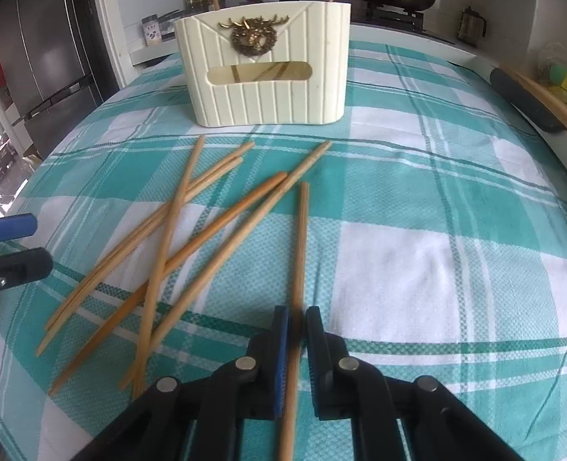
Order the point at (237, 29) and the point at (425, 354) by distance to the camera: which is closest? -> point at (425, 354)
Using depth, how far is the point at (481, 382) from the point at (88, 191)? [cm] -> 36.3
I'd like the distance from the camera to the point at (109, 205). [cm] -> 19.4
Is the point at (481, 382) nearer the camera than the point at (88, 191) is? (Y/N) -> Y
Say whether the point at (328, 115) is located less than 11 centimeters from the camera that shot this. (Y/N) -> N
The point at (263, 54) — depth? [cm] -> 18.3
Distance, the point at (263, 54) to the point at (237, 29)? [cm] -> 3.3
